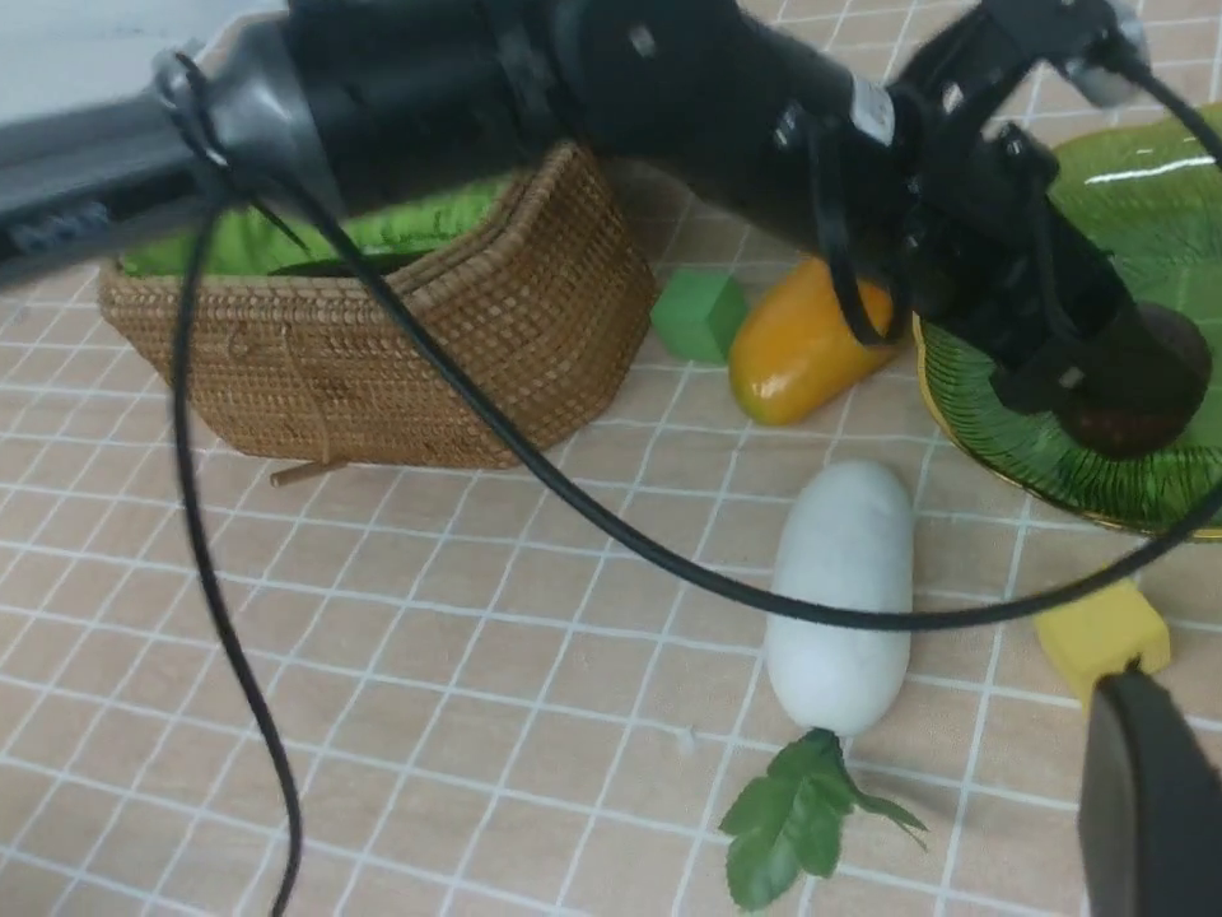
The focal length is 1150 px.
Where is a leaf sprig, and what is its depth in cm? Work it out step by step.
Pixel: (800, 817)
Edges: (776, 755), (832, 871)
Size in pixels = √((832 − 776)² + (871 − 755)²) = 129 px
True size ≈ 4.6 cm
Distance = focal length × true size / size in pixels = 1150 × 4.6 / 129 = 41.0 cm
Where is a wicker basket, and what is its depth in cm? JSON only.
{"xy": [494, 330], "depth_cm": 53.6}
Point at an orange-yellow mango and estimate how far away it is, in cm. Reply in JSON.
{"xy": [800, 345], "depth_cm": 52.9}
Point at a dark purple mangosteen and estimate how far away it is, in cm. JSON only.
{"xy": [1130, 432], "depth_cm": 45.5}
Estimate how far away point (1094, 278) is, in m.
0.391
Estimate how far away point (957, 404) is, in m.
0.512
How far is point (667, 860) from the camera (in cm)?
44.4
